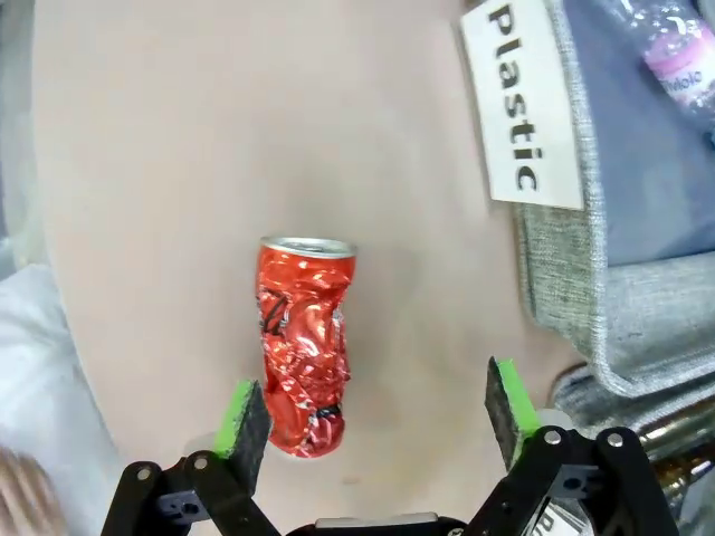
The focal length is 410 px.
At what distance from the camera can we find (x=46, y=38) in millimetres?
199

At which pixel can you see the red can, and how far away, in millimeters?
(305,347), 196 millimeters

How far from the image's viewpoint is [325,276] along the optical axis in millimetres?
189

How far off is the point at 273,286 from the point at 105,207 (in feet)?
0.458

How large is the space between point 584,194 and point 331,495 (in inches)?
10.26

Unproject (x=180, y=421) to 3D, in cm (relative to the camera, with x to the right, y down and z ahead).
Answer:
(-12.8, 10.7, 26.1)

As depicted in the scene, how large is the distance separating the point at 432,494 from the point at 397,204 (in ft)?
0.700

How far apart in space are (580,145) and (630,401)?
6.33 inches

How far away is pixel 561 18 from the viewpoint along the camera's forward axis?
12.7 cm

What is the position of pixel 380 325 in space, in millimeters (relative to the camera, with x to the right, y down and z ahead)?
(14, 31, 244)

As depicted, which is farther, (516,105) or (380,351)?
(380,351)

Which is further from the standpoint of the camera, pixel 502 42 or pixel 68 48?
pixel 68 48

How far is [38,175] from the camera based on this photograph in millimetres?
222

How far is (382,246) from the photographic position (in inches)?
9.20

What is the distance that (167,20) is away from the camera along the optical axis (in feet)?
0.664

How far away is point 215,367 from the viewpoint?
9.86 inches

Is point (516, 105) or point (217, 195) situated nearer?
point (516, 105)

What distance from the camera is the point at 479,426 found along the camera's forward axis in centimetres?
25.9
